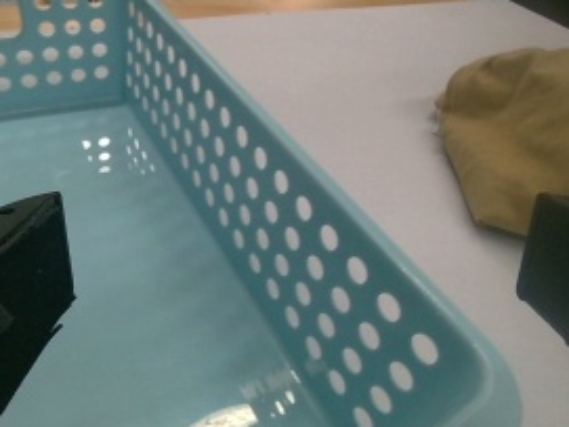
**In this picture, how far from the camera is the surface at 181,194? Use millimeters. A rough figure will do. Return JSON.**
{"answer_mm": 253}

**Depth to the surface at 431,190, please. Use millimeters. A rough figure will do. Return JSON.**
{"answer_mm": 311}

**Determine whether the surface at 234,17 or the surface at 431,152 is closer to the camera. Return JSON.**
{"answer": "surface at 431,152"}

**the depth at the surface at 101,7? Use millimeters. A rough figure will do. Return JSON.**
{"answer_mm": 265}

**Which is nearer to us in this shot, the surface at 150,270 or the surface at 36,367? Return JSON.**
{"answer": "surface at 36,367"}

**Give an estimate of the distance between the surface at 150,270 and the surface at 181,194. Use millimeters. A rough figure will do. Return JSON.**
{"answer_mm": 54}

